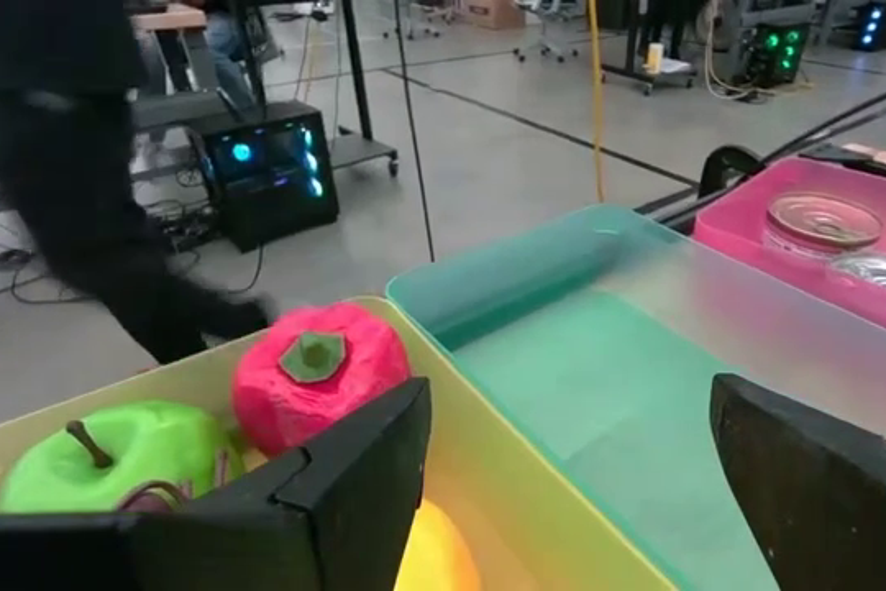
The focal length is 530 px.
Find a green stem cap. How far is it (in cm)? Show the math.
Location: (317, 376)
Edge pixels: (281, 357), (345, 357)
Size in pixels = 345 - 281 = 64 px
Real size ≈ 2.7 cm
Depth = focal length * real size / size in pixels = 530 * 2.7 / 64 = 22.4 cm
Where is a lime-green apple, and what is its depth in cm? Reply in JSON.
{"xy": [115, 465], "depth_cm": 18.5}
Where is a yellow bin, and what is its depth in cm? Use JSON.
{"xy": [486, 494], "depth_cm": 23.8}
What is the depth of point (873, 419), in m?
0.284
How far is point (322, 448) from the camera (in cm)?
7.3
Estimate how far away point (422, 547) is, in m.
0.180
